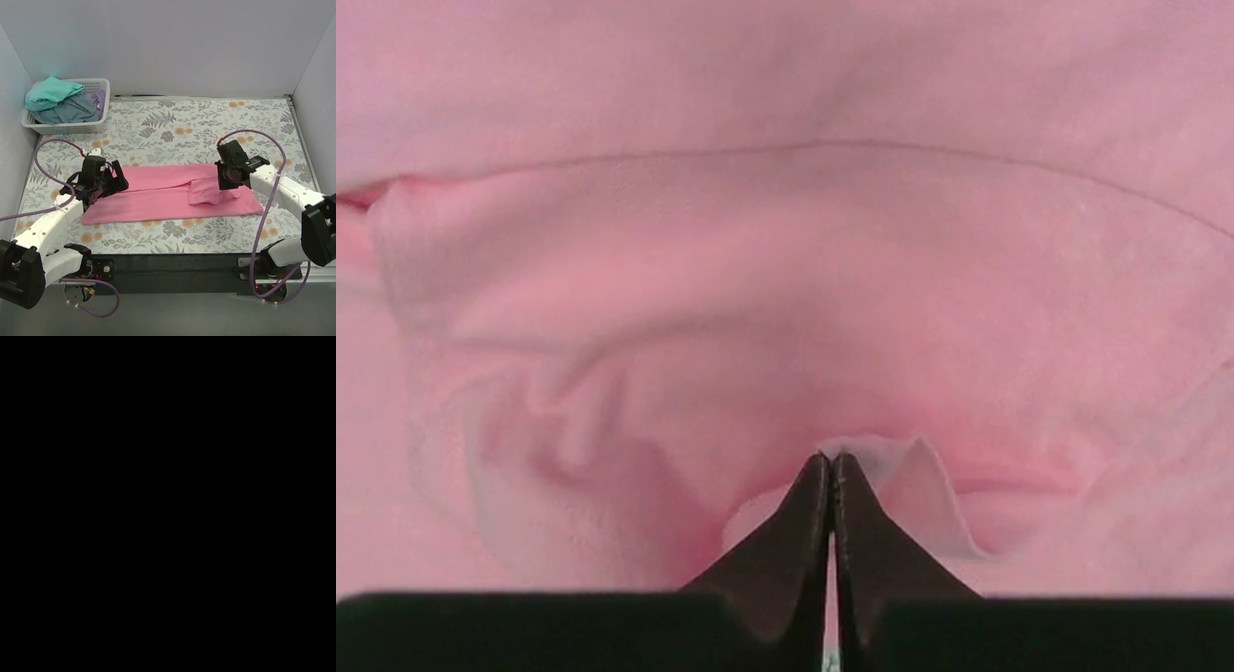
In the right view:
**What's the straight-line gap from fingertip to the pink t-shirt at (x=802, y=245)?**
I estimate 6 centimetres.

